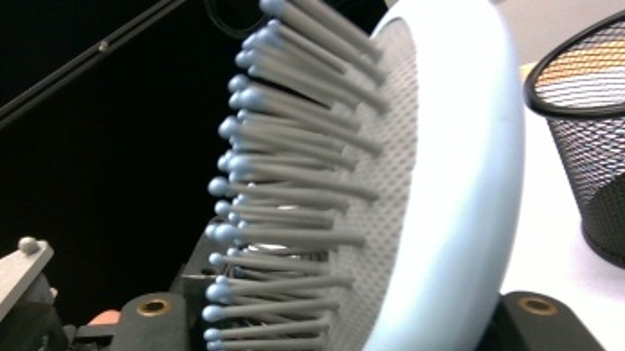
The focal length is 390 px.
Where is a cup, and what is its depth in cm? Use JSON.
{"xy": [620, 153], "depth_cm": 15.4}
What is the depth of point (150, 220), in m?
1.252
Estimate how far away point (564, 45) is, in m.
0.192
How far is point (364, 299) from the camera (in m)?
0.062
